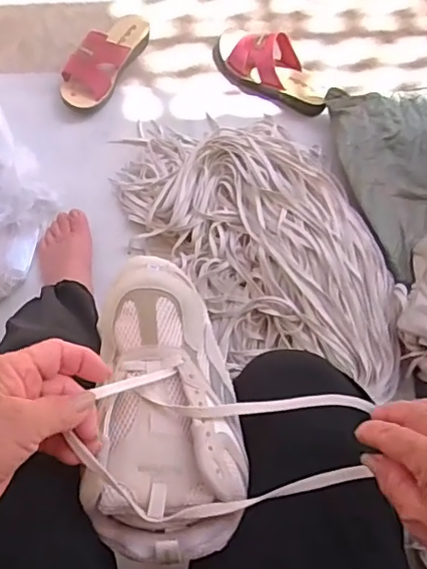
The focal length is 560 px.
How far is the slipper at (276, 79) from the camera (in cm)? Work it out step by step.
Opposite edges: (213, 46), (325, 94)
Actual size across the view ≈ 21.6 cm
Apparent size = √((325 − 213)² + (94 − 46)²) = 122 px
Distance from the camera = focal length × actual size ÷ apparent size = 560 × 21.6 ÷ 122 = 99.1 cm
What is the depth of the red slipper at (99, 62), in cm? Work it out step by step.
Opposite edges: (135, 14), (69, 105)
Actual size across the view ≈ 20.0 cm
Apparent size = √((135 − 69)² + (105 − 14)²) = 112 px
Distance from the camera = focal length × actual size ÷ apparent size = 560 × 20.0 ÷ 112 = 100.0 cm
